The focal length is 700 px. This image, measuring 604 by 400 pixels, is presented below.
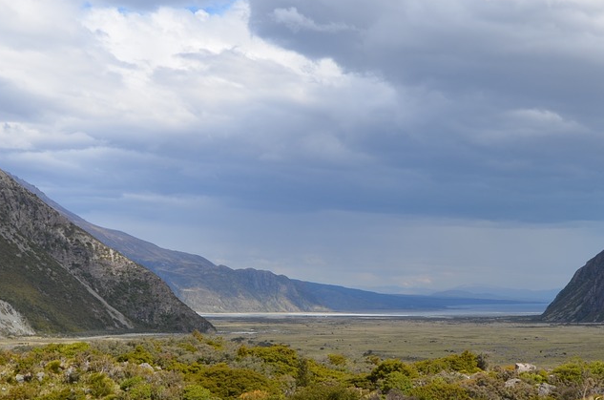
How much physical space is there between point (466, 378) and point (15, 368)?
22.2 meters

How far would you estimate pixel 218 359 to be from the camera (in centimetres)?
4160

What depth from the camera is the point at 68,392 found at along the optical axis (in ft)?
93.4

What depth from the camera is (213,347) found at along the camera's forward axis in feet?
151

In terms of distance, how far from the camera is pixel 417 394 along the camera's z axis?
87.8ft

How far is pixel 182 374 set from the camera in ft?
111

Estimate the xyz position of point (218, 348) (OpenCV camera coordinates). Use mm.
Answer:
(-5437, 9821, 45438)

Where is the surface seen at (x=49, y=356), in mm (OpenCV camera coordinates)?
(-13515, 8478, 37735)

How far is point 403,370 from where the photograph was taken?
36667mm

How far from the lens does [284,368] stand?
41.3 m

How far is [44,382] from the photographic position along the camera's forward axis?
1266 inches

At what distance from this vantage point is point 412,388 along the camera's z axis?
30.4 metres

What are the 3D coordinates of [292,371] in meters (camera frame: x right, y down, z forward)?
(-0.52, 10.28, 41.00)
